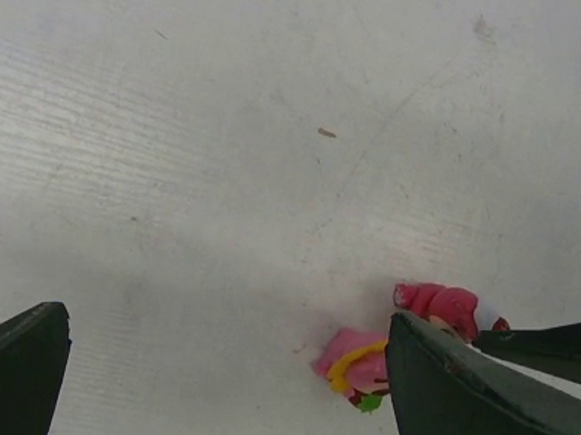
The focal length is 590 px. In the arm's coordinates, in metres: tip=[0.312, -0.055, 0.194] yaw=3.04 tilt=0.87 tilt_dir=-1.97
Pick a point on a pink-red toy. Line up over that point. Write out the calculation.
Pink-red toy: at (353, 365)
Going straight down, the gripper lands at: (130, 261)
Offset right in the image ≈ 0.114 m
Offset up in the image ≈ -0.056 m
Image right, in the arm's axes = (cos(yaw), sin(yaw)) = (cos(3.04), sin(3.04)) = (-0.995, 0.101)
Image up, in the arm's axes = (-sin(yaw), cos(yaw)) = (-0.101, -0.995)
Move = offset right × image right + offset up × image up = 0.114 × (-0.995, 0.101) + (-0.056) × (-0.101, -0.995) = (-0.108, 0.067) m
Target = tip + move = (0.312, -0.055) + (-0.108, 0.067) = (0.204, 0.012) m
Distance to move = √((-0.108)² + 0.067²) = 0.127 m
Lined up before moving (within 0.02 m)? 0.127 ≥ 0.02, so no
